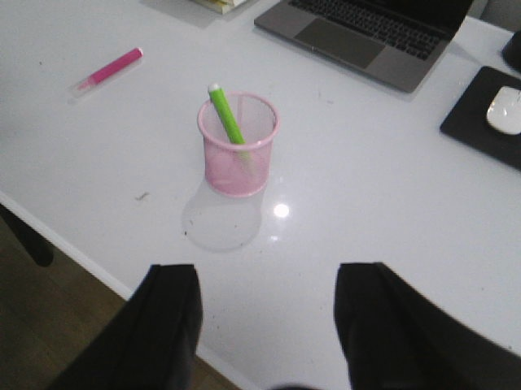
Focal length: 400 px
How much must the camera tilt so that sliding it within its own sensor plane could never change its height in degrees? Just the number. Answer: 35
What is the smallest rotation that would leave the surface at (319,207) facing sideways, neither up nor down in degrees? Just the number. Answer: 90
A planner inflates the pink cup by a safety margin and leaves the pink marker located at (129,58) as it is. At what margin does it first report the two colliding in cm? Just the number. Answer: 23
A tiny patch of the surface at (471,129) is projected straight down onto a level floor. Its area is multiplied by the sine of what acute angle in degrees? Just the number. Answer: 90
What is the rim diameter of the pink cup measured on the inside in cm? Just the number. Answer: 8
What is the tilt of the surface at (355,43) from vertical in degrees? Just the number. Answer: 90
